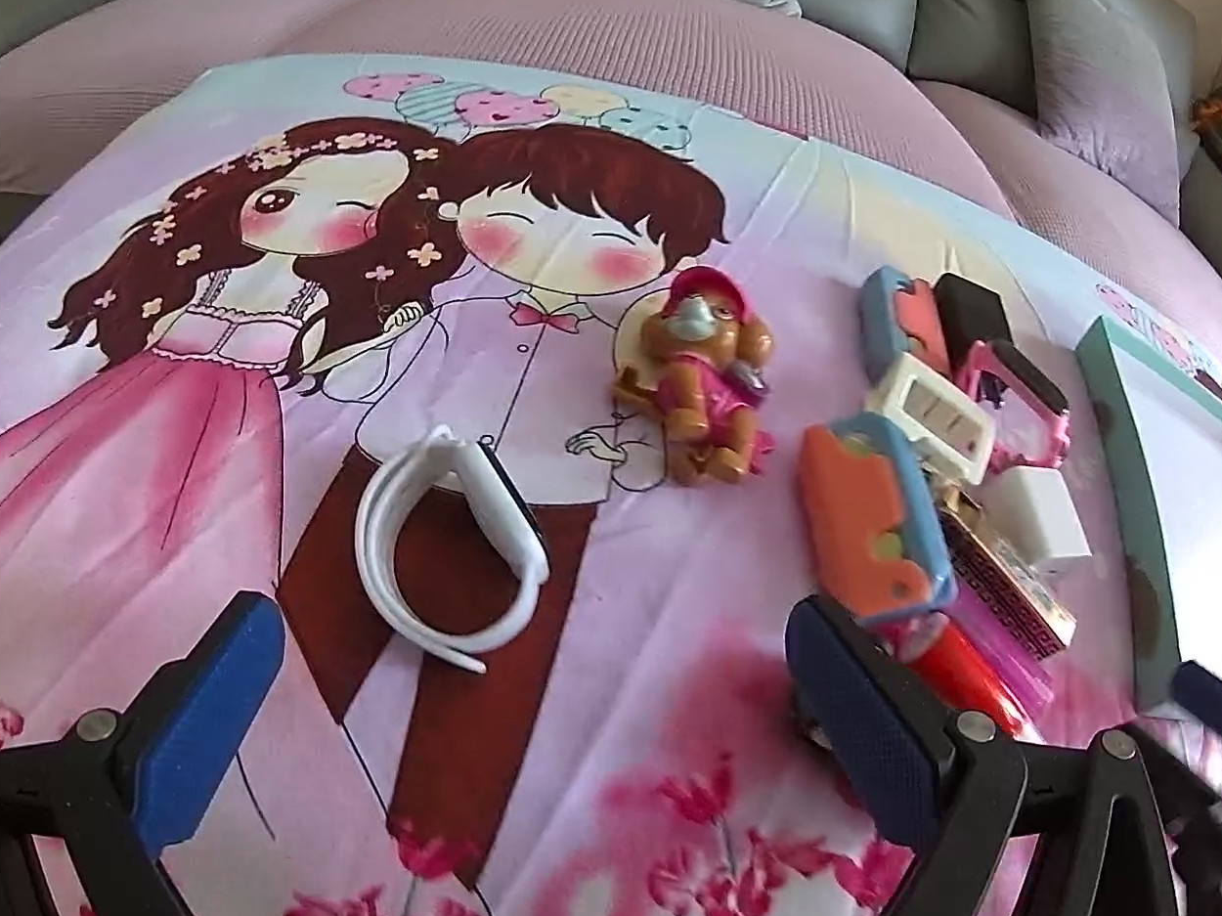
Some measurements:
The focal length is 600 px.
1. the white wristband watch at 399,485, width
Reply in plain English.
Around 4.6 cm across.
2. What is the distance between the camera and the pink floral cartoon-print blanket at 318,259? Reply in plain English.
I'd say 23.2 cm.
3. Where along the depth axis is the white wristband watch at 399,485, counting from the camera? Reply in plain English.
Around 15.7 cm.
